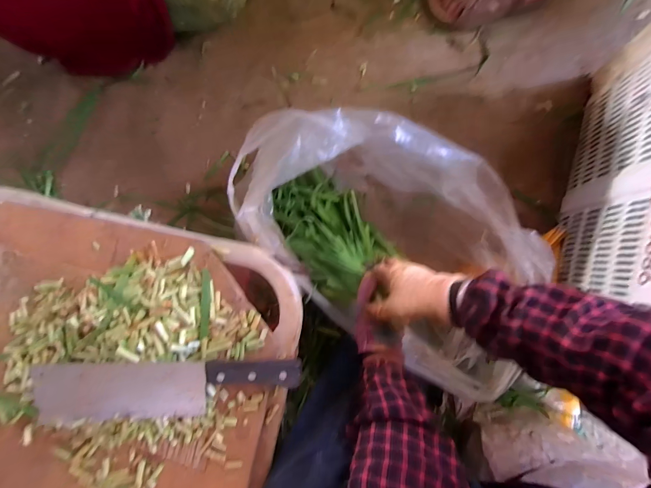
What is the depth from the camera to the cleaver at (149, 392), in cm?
34.9
